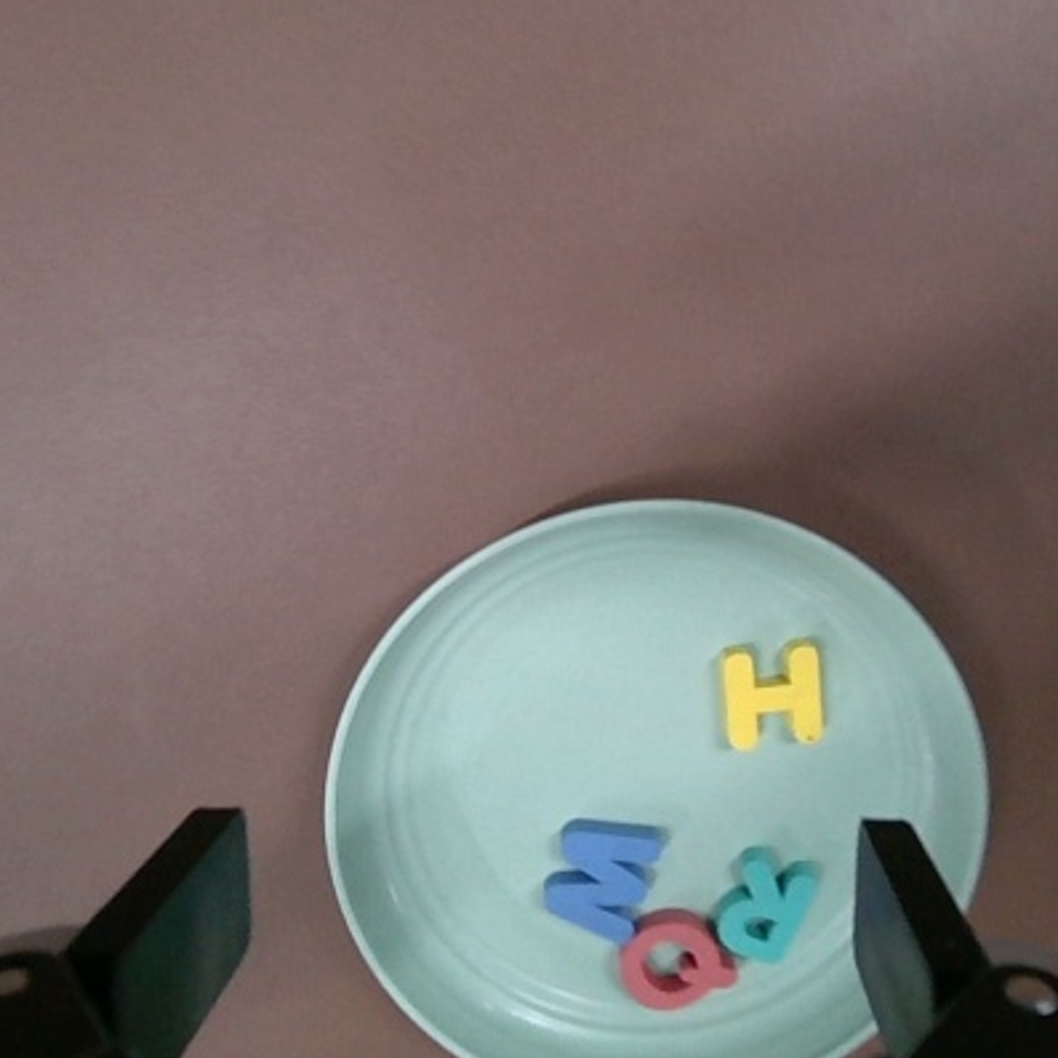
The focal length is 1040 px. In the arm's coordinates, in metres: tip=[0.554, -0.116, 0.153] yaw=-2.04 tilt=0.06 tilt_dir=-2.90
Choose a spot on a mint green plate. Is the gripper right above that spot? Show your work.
Mint green plate: pixel (539, 694)
Where the gripper would land: (569, 611)
Offset right in the picture ≈ -0.010 m
Offset up in the picture ≈ -0.026 m
Picture right, in the arm's axes = (cos(yaw), sin(yaw)) = (cos(-2.04), sin(-2.04)) = (-0.452, -0.892)
Picture up, in the arm's axes = (-sin(yaw), cos(yaw)) = (0.892, -0.452)
Move = offset right × picture right + offset up × picture up = -0.010 × (-0.452, -0.892) + (-0.026) × (0.892, -0.452) = (-0.019, 0.021) m
Goal = tip + move = (0.554, -0.116) + (-0.019, 0.021) = (0.535, -0.095) m
Distance to move = √((-0.019)² + 0.021²) = 0.028 m
Lined up (within 0.02 m)? 0.028 ≥ 0.02, so no
